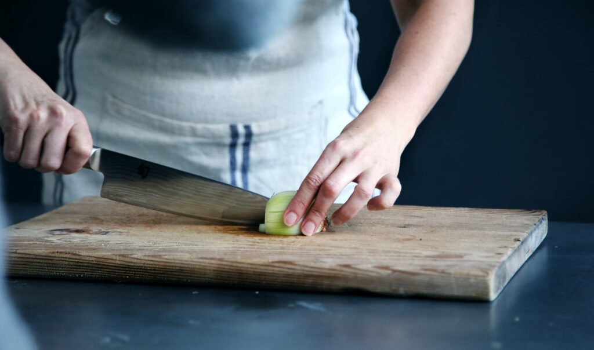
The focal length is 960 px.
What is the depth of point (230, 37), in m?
1.225
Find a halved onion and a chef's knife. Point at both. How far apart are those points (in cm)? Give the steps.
Halved onion: at (277, 217), depth ~ 102.8 cm
Chef's knife: at (173, 189), depth ~ 108.9 cm
Gap across the image ~ 12.3 cm
Depth gap = 108.9 - 102.8 = 6.1 cm
Distance = sqrt(gap across the image**2 + depth gap**2) = sqrt(12.3**2 + 6.1**2) = 13.7 cm
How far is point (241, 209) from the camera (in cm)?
108.5
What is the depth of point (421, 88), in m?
1.147
